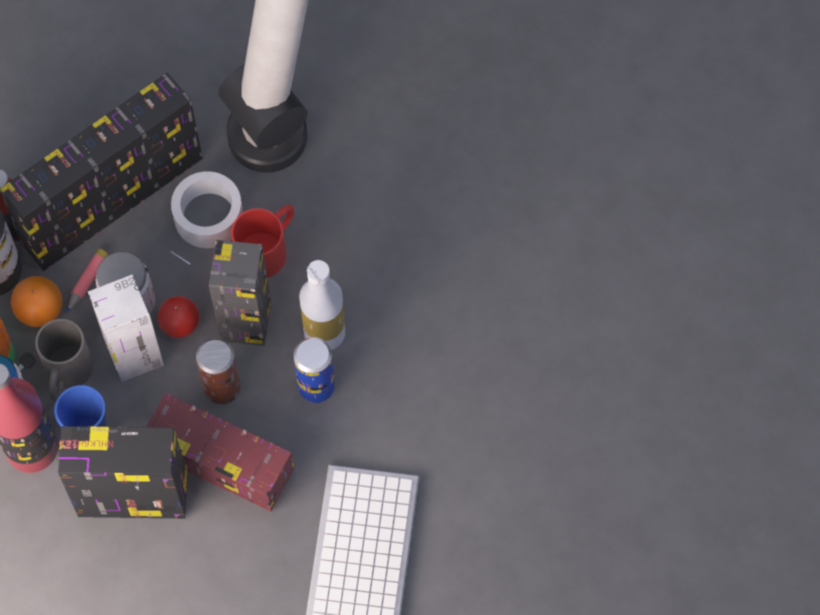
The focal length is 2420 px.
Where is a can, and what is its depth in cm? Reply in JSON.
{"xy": [314, 370], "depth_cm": 336.2}
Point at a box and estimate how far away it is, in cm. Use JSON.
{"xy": [126, 327], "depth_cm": 333.2}
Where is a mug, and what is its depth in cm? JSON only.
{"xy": [264, 234], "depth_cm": 358.0}
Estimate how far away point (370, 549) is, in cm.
338.4
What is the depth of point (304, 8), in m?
3.304
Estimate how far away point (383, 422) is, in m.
3.473
